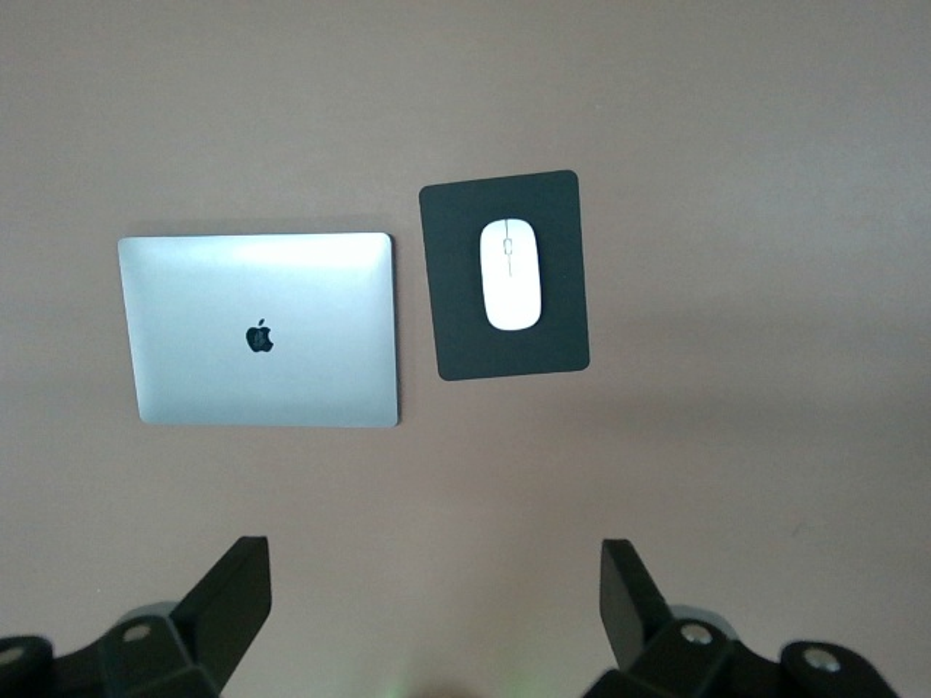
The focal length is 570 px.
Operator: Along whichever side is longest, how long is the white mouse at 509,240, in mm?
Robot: 111 millimeters
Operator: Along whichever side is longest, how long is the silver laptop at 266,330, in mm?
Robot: 303 millimeters
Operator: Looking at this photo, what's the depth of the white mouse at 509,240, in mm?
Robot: 570 millimeters
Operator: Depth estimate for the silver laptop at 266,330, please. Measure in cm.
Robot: 62.0 centimeters
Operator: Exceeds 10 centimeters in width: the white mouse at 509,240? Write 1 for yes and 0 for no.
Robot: 0
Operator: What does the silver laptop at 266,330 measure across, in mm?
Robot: 210 millimeters
